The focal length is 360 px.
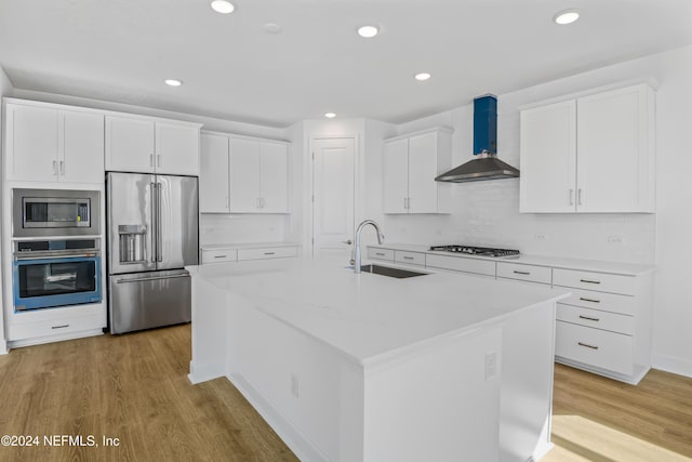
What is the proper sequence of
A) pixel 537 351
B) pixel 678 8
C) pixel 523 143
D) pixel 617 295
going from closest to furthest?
1. pixel 537 351
2. pixel 678 8
3. pixel 617 295
4. pixel 523 143

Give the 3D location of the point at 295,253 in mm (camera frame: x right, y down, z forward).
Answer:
(-713, 322, 5141)

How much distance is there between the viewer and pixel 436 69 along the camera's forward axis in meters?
3.34

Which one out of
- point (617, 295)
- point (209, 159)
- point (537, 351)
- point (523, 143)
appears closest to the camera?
point (537, 351)

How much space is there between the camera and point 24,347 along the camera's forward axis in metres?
3.50

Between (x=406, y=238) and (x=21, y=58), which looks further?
(x=406, y=238)

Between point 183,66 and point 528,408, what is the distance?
11.9 feet

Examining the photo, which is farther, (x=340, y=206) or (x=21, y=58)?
(x=340, y=206)

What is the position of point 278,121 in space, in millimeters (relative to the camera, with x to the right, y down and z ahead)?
(-966, -1561, 5184)

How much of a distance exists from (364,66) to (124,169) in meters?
2.76

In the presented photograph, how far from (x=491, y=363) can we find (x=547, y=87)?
327 cm

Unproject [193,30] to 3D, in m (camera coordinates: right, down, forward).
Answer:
(-1.10, -1.44, 2.62)

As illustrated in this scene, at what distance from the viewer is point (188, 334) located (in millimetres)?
3898

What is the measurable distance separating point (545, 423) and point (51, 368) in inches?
145

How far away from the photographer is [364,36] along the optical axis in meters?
2.70

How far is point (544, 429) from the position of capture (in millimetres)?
1902

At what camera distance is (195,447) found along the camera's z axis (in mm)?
2006

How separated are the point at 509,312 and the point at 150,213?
3.79m

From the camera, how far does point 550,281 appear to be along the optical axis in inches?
124

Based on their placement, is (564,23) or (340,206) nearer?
(564,23)

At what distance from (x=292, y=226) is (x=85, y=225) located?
8.24 ft

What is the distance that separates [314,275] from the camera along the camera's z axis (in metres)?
2.36

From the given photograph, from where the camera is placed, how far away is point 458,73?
11.2ft
